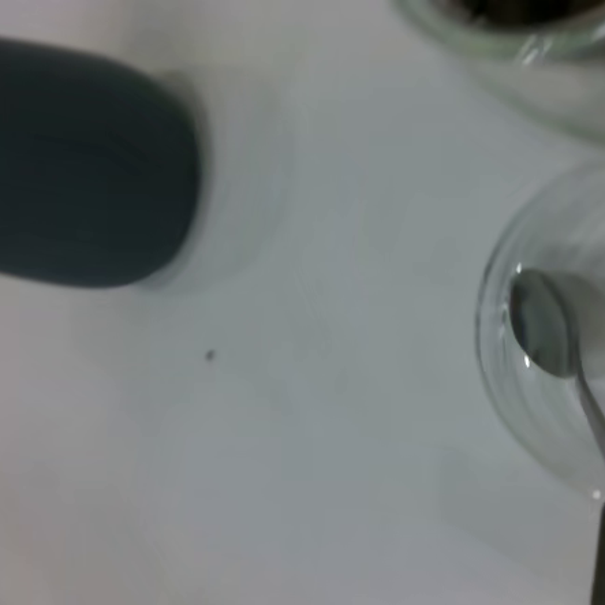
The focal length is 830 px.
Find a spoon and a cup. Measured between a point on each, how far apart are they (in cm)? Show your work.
Spoon: pixel (542, 317), depth ~ 22.2 cm
Cup: pixel (66, 153), depth ~ 28.7 cm
Difference in the image plane ~ 16.0 cm
Depth difference = 28.7 - 22.2 = 6.5 cm
Total distance = sqrt(difference in the image plane**2 + depth difference**2) = sqrt(16.0**2 + 6.5**2) = 17.3 cm
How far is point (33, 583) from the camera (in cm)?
42.5
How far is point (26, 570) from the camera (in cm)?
43.1
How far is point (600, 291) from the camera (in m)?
0.211
